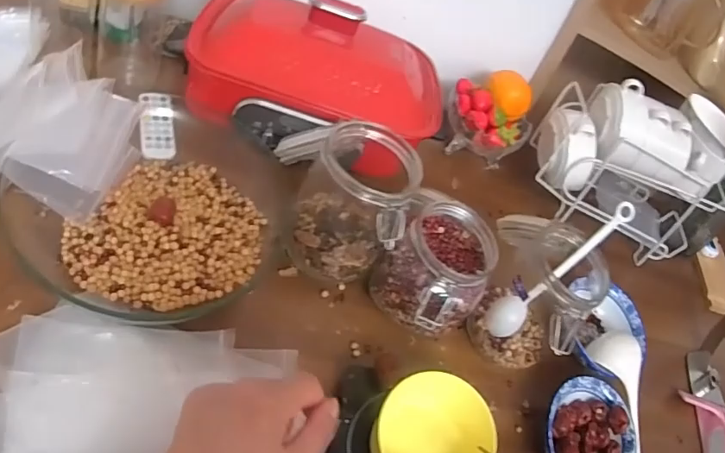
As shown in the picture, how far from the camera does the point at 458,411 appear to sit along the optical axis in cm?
50.5

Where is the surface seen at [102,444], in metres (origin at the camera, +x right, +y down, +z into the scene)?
(-0.189, 0.172, 0.348)

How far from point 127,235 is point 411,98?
365 millimetres

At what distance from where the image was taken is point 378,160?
611 millimetres

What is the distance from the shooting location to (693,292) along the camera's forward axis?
85.1 cm

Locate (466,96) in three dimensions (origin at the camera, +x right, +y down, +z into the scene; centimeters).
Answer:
(15.1, -17.6, 72.4)

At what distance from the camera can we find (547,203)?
80.4cm

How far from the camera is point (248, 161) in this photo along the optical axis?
574 millimetres

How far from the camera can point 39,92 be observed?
1.509ft

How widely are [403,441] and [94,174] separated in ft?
1.28

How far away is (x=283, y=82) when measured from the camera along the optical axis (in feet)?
1.94

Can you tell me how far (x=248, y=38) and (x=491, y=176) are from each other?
40.7 cm

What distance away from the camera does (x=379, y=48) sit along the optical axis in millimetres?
637

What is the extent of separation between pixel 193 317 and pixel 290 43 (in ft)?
1.16

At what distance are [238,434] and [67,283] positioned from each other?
224 millimetres

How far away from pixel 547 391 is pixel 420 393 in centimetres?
18.5

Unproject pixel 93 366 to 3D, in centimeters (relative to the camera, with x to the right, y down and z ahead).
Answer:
(-21.7, 12.1, 39.0)

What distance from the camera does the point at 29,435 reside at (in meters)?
0.33
